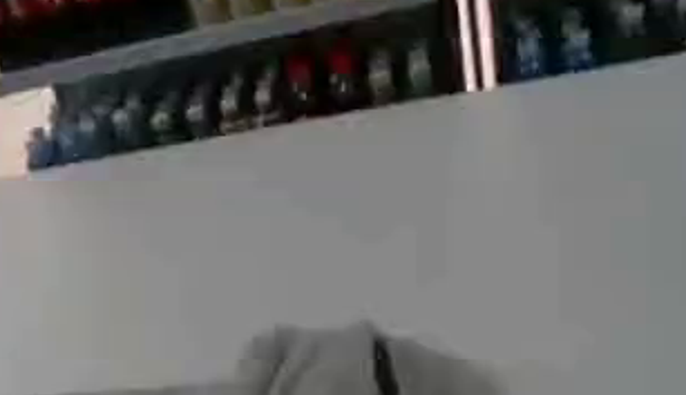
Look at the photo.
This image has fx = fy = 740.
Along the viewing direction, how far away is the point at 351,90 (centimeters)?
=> I'd say 141cm.
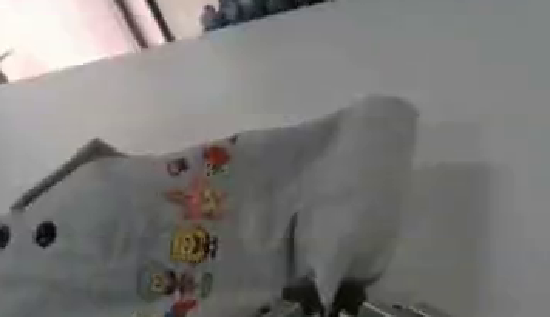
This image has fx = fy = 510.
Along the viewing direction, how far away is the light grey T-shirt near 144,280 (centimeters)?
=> I'd say 28cm.
